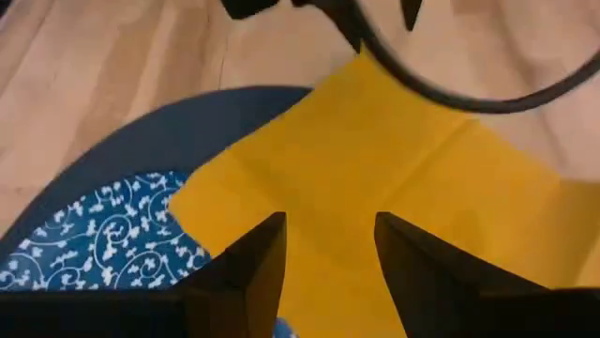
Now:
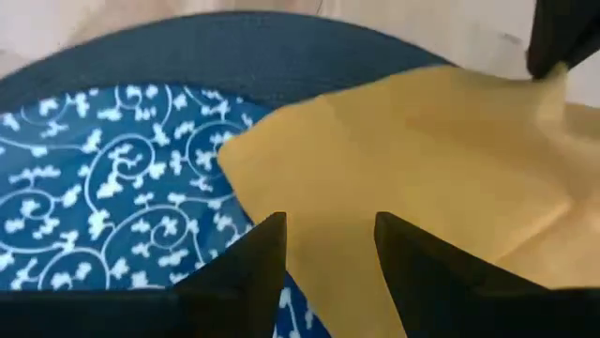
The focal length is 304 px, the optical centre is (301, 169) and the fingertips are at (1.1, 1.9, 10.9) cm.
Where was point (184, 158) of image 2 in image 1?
[149, 219]
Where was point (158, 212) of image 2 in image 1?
[141, 257]
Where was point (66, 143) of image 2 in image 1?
[76, 234]
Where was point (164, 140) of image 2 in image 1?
[133, 212]
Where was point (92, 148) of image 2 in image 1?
[92, 232]
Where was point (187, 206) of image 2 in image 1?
[158, 247]
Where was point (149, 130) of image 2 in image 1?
[122, 209]
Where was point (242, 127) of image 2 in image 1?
[177, 188]
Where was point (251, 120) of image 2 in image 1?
[182, 182]
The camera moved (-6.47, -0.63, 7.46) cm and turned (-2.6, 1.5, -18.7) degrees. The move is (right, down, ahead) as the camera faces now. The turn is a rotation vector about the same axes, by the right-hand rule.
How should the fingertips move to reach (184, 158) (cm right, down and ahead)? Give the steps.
In image 1: (149, 219)
Lens distortion: small
With the camera's turn undone = (149, 219) rotated by (2.6, -1.5, 18.7) degrees = (134, 153)
Disparity in x = 134 - 184 = -50 px
Pixels from centre = 134 - 301 = -167 px
Depth = (focal length × move right - pixels from centre × move ahead) / disparity = (304 × (-6.47) - (-167) × 7.46) / (-50) = (-1966.88 - (-1245.82)) / (-50) = -721.06 / (-50) = 14.4 cm
Right of the camera = (x - centre x) × depth / focal length = (184 - 301) × 14.4 / 304 = -5.5 cm
Down from the camera = (y - centre y) × depth / focal length = (158 - 169) × 14.4 / 304 = -0.5 cm
From the fingertips = (right, down, depth) - fingertips = (-5.5, -0.5, 14.4) - (1.1, 1.9, 10.9) = (-6.6, -2.4, 3.5) cm
Between the fingers? no
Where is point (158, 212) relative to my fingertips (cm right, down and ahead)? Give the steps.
In image 1: (141, 257)
Lens distortion: small
With the camera's turn undone = (141, 257) rotated by (2.6, -1.5, 18.7) degrees = (114, 186)
Disparity in x = 114 - 158 = -44 px
Pixels from centre = 114 - 301 = -187 px
Depth = (focal length × move right - pixels from centre × move ahead) / disparity = (304 × (-6.47) - (-187) × 7.46) / (-44) = (-1966.88 - (-1395.02)) / (-44) = -571.86 / (-44) = 13.0 cm
Right of the camera = (x - centre x) × depth / focal length = (158 - 301) × 13.0 / 304 = -6.1 cm
Down from the camera = (y - centre y) × depth / focal length = (212 - 169) × 13.0 / 304 = 1.8 cm
From the fingertips = (right, down, depth) - fingertips = (-6.1, 1.8, 13.0) - (1.1, 1.9, 10.9) = (-7.2, -0.1, 2.1) cm
Between the fingers? no
